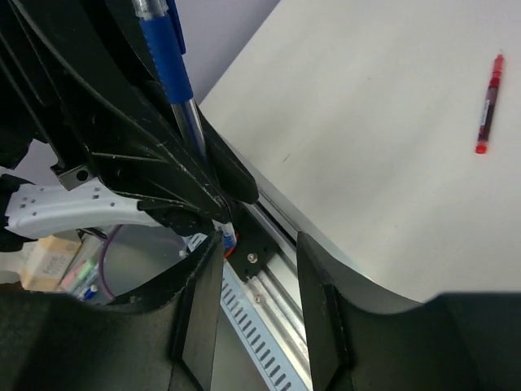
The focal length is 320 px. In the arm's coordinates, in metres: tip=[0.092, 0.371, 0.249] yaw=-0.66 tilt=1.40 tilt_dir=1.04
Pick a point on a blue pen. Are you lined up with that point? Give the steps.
Blue pen: pixel (158, 15)
Going straight down, the gripper lands at: (400, 305)
Gap right in the picture ≈ 0.020 m (measured in the arm's xy plane; from this camera angle, the point appears left of the landing spot)
Gap up in the picture ≈ 0.047 m
Picture right, in the arm's axes = (cos(yaw), sin(yaw)) = (cos(-0.66), sin(-0.66)) = (0.790, -0.613)
Picture up, in the arm's axes = (-sin(yaw), cos(yaw)) = (0.613, 0.790)
Move = gap right * picture right + gap up * picture up = 0.020 * (0.790, -0.613) + 0.047 * (0.613, 0.790) = (0.045, 0.025) m
New position = tip + move = (0.092, 0.371) + (0.045, 0.025) = (0.137, 0.396) m
Distance to move = sqrt(0.045^2 + 0.025^2) = 0.051 m
Lined up (within 0.02 m)? 0.051 >= 0.02, so no
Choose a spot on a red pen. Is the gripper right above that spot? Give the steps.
Red pen: pixel (482, 146)
Going straight down, the gripper lands at: (400, 305)
Gap right in the picture ≈ 0.112 m
Gap up in the picture ≈ 0.143 m
Picture right, in the arm's axes = (cos(yaw), sin(yaw)) = (cos(-0.66), sin(-0.66)) = (0.790, -0.613)
Picture up, in the arm's axes = (-sin(yaw), cos(yaw)) = (0.613, 0.790)
Move = gap right * picture right + gap up * picture up = 0.112 * (0.790, -0.613) + 0.143 * (0.613, 0.790) = (0.176, 0.044) m
New position = tip + move = (0.092, 0.371) + (0.176, 0.044) = (0.268, 0.415) m
Distance to move = sqrt(0.176^2 + 0.044^2) = 0.181 m
Lined up (within 0.02 m)? 0.181 >= 0.02, so no
